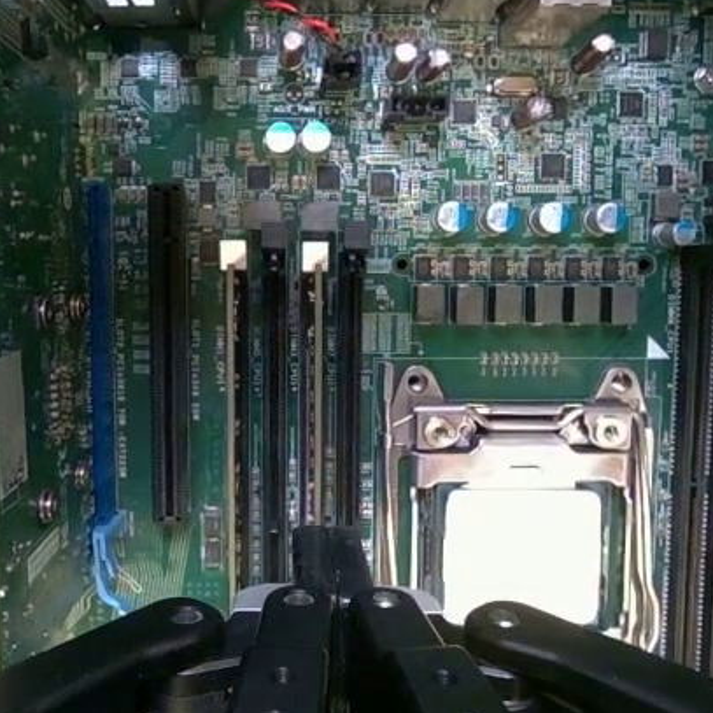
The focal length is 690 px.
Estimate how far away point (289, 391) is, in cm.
18.6
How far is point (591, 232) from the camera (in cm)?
18.5
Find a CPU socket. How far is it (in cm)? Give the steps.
Location: (521, 505)
Opposite edges: (379, 506), (651, 508)
Span in pixels = √((651 − 379)² + (508 − 506)²) = 272 px
Real span ≈ 7.5 cm
Depth = focal length × real span ÷ span in pixels = 690 × 7.5 ÷ 272 = 19.0 cm
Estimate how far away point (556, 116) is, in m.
0.184
